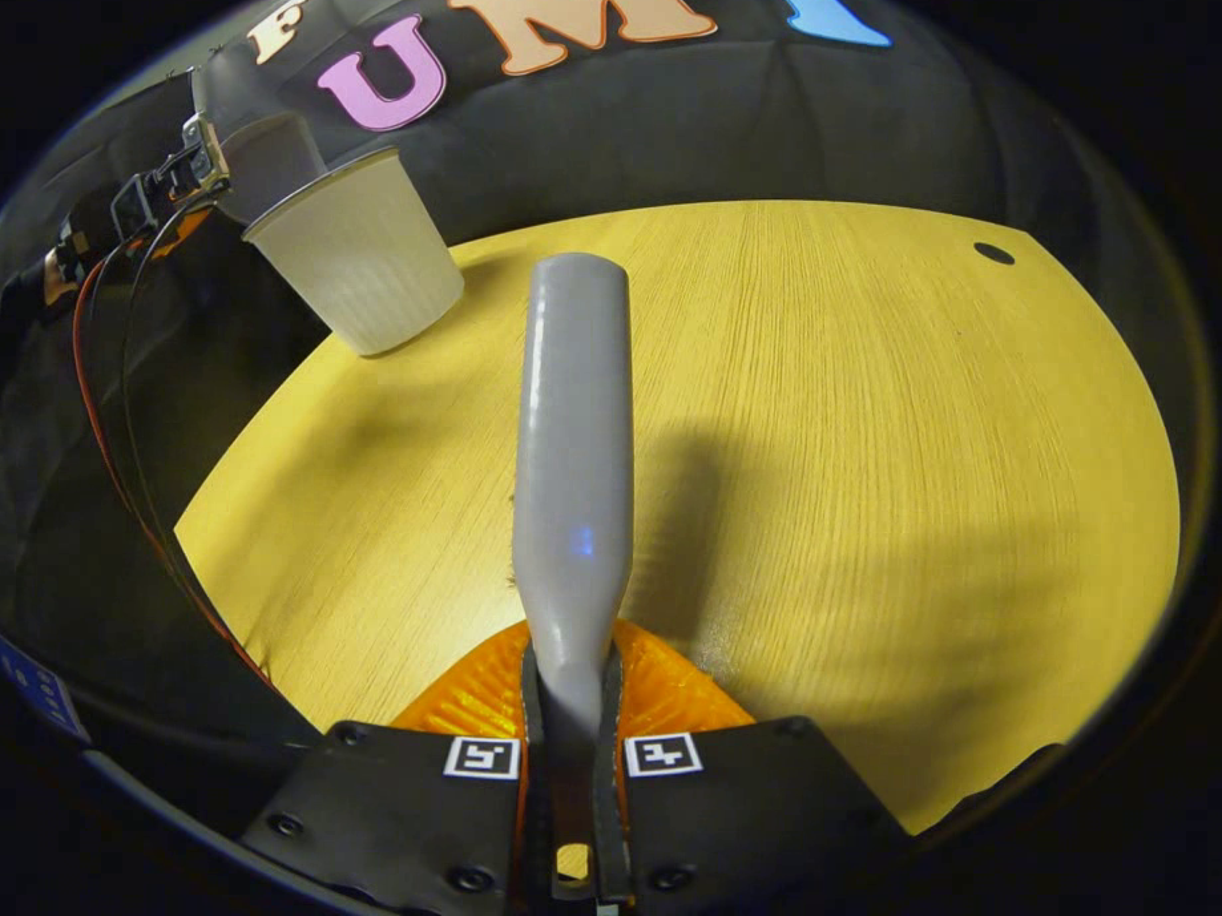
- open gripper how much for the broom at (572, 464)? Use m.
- About 0.029 m across.
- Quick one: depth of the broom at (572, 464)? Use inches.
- Maybe 4.2 in.
